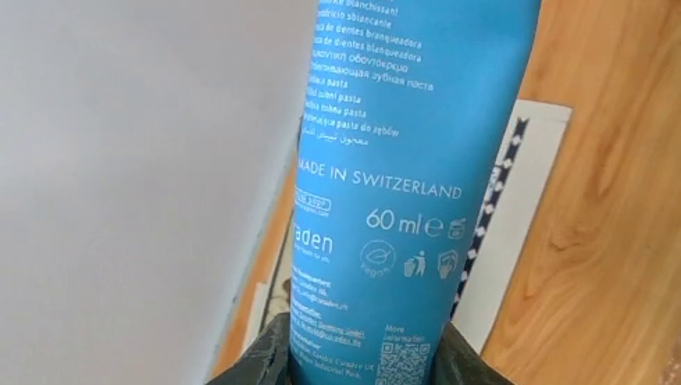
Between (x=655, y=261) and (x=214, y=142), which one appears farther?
(x=214, y=142)

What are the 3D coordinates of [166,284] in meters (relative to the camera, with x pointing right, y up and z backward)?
(-0.190, -0.101, -0.659)

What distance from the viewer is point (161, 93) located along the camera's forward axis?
597mm

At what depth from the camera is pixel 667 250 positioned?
35.1 cm

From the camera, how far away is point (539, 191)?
16.78 inches

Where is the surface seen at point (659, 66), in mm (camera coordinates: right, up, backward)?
(205, 81, -384)

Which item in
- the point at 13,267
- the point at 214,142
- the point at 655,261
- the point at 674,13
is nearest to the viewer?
the point at 655,261

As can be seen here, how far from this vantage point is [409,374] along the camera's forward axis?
10.7 centimetres

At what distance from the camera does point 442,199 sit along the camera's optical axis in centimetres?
9.9

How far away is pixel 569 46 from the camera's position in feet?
1.439

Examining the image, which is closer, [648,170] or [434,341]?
[434,341]

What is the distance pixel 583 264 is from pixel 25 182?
476mm

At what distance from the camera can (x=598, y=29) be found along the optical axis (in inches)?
16.69

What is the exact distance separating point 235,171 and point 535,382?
1.302 feet

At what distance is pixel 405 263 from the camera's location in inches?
3.97

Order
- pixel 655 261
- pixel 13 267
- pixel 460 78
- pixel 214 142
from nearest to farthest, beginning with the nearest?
1. pixel 460 78
2. pixel 655 261
3. pixel 13 267
4. pixel 214 142

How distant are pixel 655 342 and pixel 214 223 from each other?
46.4 centimetres

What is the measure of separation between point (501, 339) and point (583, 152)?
0.471 ft

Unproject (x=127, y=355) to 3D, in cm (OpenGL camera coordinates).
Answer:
(-23.5, -18.0, -65.8)

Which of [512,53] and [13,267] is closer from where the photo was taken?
[512,53]

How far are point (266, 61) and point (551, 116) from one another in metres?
0.323

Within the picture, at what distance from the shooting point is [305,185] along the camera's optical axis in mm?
103

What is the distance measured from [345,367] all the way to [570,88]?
0.377 m
